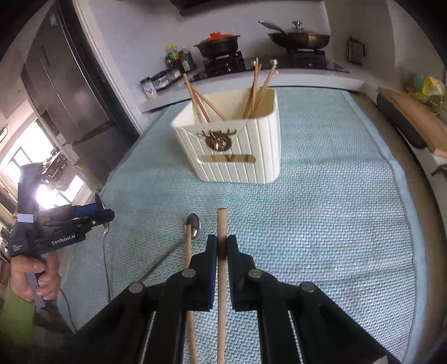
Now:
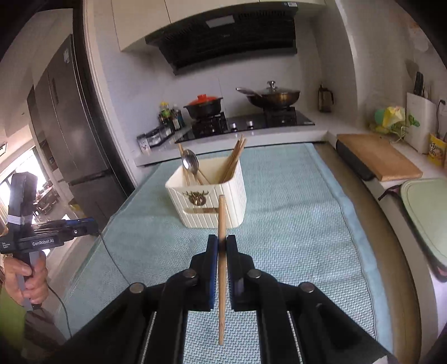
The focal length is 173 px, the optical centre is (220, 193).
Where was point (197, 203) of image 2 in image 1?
[218, 148]
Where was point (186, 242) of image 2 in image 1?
[201, 201]
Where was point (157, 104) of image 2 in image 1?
[163, 47]
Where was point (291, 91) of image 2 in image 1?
[320, 34]
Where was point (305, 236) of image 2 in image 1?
[358, 204]
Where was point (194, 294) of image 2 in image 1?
on the gripper
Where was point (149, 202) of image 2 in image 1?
[155, 150]
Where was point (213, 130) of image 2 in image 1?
[229, 69]
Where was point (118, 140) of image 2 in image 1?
[119, 88]
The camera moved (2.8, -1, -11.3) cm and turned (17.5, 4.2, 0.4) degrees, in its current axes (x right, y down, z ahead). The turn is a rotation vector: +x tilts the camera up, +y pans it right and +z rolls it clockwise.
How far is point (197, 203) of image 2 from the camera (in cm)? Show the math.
In image 1: (218, 148)
Lens distortion: small
Without the rotation = (218, 148) rotated by (-17.5, -4.2, -0.4) degrees = (205, 202)
Shift in x = 205 − 197 = 8 px, too small to triangulate
Depth by eye ≈ 36.7 cm
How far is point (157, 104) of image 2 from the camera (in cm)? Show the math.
In image 1: (163, 47)
Lens distortion: too large to triangulate
Depth by eye ≈ 114.0 cm
